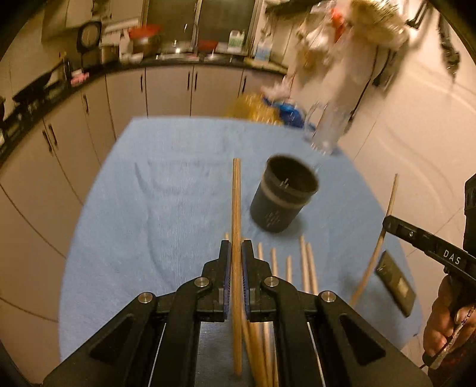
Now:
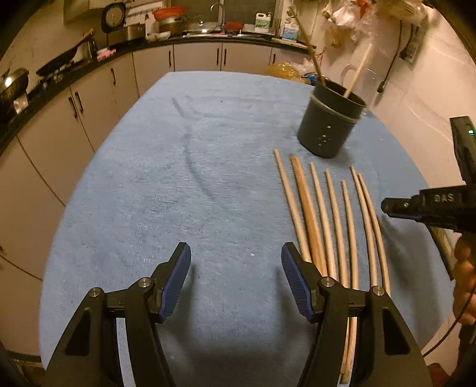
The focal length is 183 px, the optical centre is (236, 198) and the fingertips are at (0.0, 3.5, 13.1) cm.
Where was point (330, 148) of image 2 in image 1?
[279, 225]
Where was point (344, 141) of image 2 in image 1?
[294, 218]
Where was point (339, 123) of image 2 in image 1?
[286, 209]
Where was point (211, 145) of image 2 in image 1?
[169, 234]
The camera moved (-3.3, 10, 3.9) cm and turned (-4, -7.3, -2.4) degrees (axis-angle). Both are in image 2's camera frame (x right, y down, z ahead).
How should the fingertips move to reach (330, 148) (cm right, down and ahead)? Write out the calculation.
In image 1: (279, 225)
Lens distortion: too large to triangulate
Depth: about 22.9 cm
Right of the camera: about 13.3 cm
Down from the camera: about -7.2 cm
Offset = (right, down, depth) - fingertips = (13.3, -7.2, 22.9) - (0.0, 3.5, 13.1) = (13.3, -10.7, 9.8) cm
Would the fingertips close on that exact spot? no
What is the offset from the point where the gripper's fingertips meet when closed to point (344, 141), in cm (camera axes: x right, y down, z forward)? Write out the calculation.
In image 1: (294, 218)
Lens distortion: too large to triangulate
Depth: about 22.5 cm
Right of the camera: about 15.7 cm
Down from the camera: about -8.3 cm
Offset = (right, down, depth) - fingertips = (15.7, -8.3, 22.5) - (0.0, 3.5, 13.1) = (15.7, -11.8, 9.4) cm
Would the fingertips close on that exact spot? no
